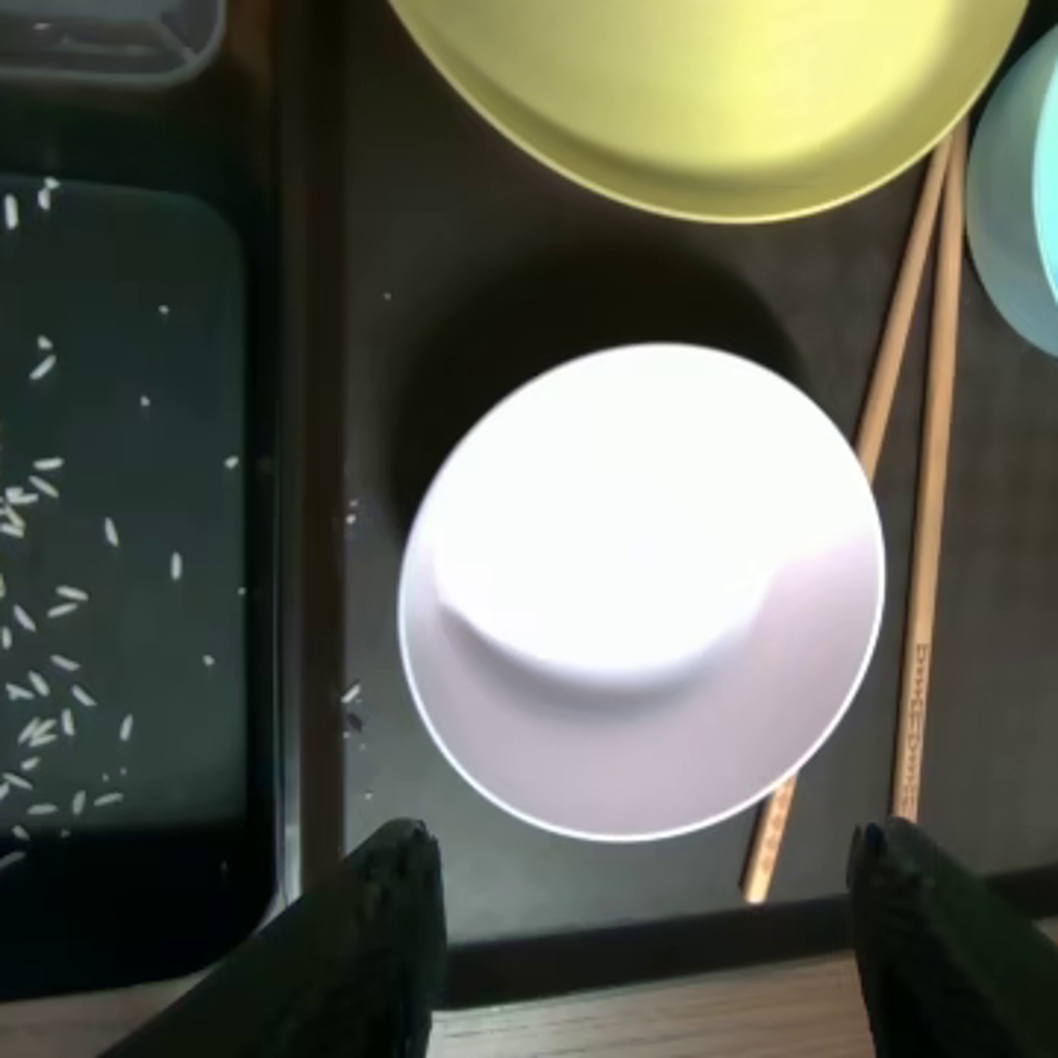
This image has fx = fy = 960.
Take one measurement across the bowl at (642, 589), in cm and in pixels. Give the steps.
Actual size ~ 12.0 cm
Edge pixels: (419, 703), (865, 480)
Apparent size = sqrt((865 - 419)**2 + (703 - 480)**2) = 499 px
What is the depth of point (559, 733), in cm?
25.7
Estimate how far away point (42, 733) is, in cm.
23.1
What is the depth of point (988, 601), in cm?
31.0
